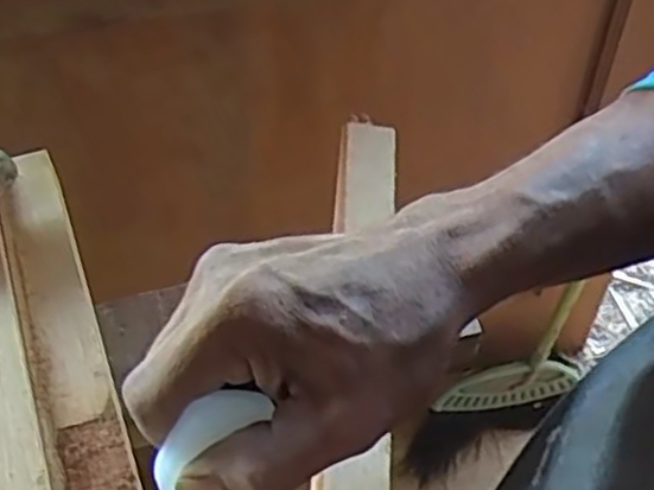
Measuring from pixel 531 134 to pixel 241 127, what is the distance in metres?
0.346

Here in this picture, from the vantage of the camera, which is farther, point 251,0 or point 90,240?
point 90,240

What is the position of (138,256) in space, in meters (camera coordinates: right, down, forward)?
(-0.250, 0.016, 1.094)

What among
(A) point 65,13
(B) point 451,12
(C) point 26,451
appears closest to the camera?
(C) point 26,451

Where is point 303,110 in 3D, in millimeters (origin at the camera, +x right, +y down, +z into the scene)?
(-28, -155, 972)

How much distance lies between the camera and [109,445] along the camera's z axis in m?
0.397

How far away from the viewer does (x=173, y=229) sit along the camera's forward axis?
1086 millimetres

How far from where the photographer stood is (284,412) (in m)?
0.284

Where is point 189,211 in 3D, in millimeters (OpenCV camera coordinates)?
(-178, -43, 1073)

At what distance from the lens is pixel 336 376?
0.274 m

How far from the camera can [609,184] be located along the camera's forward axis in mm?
328

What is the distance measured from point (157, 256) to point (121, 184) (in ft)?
0.396

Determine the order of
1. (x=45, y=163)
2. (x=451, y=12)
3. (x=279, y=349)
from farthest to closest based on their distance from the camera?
(x=451, y=12), (x=45, y=163), (x=279, y=349)

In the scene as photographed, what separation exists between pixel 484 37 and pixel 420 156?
158 mm

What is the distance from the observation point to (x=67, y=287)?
1.490 ft

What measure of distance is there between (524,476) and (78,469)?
24.8cm

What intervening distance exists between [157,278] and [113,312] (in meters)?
0.640

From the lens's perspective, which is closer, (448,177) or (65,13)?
(65,13)

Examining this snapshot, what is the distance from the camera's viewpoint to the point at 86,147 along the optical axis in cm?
98.0

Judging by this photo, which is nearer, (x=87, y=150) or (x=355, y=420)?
(x=355, y=420)

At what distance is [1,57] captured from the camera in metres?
0.853

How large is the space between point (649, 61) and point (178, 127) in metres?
0.546

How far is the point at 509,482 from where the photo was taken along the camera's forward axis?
0.495 meters
